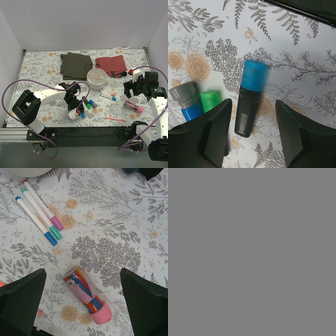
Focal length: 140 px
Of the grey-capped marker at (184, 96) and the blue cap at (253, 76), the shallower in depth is the blue cap.
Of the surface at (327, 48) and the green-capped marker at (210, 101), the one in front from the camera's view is the surface at (327, 48).
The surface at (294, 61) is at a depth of 15 centimetres.
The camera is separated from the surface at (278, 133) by 18 centimetres.
